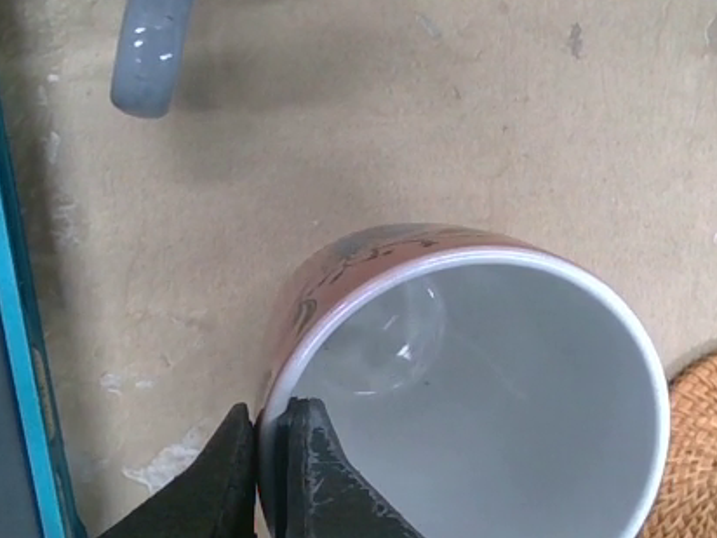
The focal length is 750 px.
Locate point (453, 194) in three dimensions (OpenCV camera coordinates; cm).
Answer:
(3.1, -2.4, 24.9)

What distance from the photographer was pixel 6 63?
0.668 ft

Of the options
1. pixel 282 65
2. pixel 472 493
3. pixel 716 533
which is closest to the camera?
pixel 472 493

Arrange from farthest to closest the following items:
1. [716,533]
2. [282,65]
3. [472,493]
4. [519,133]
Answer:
1. [716,533]
2. [519,133]
3. [282,65]
4. [472,493]

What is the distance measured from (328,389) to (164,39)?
102 millimetres

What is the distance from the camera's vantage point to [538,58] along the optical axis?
0.825 ft

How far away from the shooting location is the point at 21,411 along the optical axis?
0.176 meters

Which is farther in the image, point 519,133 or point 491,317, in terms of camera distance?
point 519,133

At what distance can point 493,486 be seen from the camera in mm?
179

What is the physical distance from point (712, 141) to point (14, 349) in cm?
24.2

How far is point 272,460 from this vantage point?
107 millimetres

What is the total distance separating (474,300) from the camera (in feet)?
0.651

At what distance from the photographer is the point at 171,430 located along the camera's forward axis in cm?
23.0

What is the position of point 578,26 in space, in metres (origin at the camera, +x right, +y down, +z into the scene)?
(0.073, -0.080, 0.255)

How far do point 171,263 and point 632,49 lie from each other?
17.1 cm

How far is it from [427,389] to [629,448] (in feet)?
0.206

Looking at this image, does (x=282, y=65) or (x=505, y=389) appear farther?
(x=282, y=65)

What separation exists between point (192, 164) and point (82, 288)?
0.049 meters

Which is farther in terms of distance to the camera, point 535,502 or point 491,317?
point 491,317

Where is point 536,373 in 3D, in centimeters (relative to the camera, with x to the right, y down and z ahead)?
(4.2, 2.5, 18.0)

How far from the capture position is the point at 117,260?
0.718ft

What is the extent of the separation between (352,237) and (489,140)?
0.187 ft

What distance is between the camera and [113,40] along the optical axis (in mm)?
212
